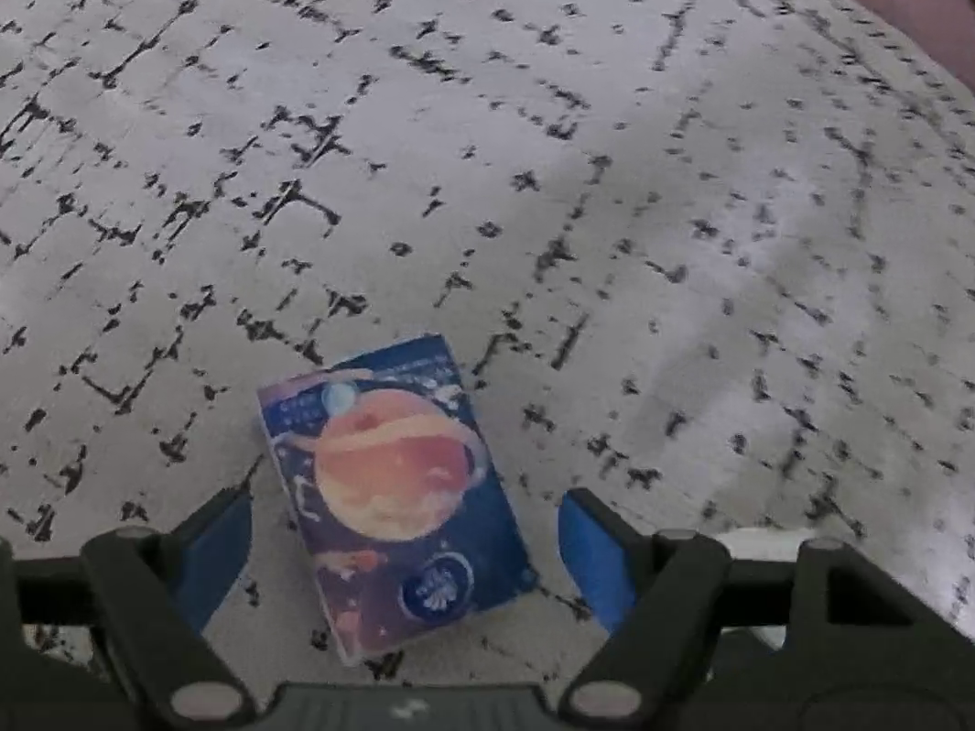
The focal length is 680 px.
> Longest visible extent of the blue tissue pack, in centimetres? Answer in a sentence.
I'd say 7.0 cm.
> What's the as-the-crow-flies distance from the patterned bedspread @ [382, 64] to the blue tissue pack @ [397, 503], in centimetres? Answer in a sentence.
I'd say 14.9 cm.
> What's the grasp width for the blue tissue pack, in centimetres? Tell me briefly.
Around 5.0 cm, I'd say.
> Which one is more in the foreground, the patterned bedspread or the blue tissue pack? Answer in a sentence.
It looks like the blue tissue pack is nearer.
